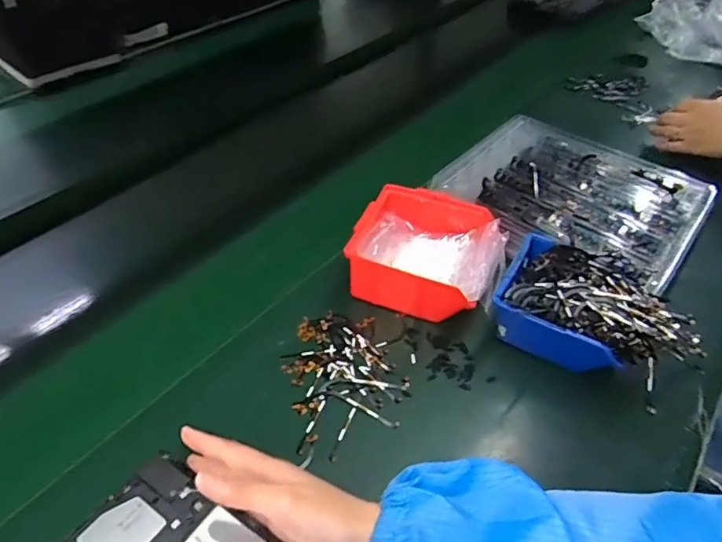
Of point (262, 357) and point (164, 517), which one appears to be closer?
point (164, 517)

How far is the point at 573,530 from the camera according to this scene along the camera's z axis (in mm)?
316

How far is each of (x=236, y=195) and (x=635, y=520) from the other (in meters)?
1.210

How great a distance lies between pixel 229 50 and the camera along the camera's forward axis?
1.180 meters

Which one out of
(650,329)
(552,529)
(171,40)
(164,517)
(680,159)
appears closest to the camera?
(552,529)

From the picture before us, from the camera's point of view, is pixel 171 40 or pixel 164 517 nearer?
pixel 164 517

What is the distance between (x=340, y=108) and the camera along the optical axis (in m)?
1.383

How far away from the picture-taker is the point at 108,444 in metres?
0.453

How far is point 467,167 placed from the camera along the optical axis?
0.628 meters

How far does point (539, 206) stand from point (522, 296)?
0.142 metres

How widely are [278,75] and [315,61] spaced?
100mm

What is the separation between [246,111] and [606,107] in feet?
2.728

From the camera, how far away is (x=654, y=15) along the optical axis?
0.941 metres

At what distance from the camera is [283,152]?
4.514ft

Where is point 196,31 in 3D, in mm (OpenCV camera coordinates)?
(-331, -487, 1094)

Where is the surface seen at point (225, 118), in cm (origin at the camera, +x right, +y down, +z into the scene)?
(-32.3, -36.5, 128.4)

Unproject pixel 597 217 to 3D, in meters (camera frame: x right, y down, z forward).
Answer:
(0.260, -0.058, 0.565)

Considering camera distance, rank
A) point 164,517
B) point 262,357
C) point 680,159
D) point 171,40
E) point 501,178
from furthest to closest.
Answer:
point 171,40 > point 680,159 > point 501,178 > point 262,357 > point 164,517

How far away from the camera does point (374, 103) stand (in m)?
1.421

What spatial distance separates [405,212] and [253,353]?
0.219 meters

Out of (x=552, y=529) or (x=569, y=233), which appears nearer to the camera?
(x=552, y=529)

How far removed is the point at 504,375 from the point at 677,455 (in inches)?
6.08

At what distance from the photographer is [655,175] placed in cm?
60.9
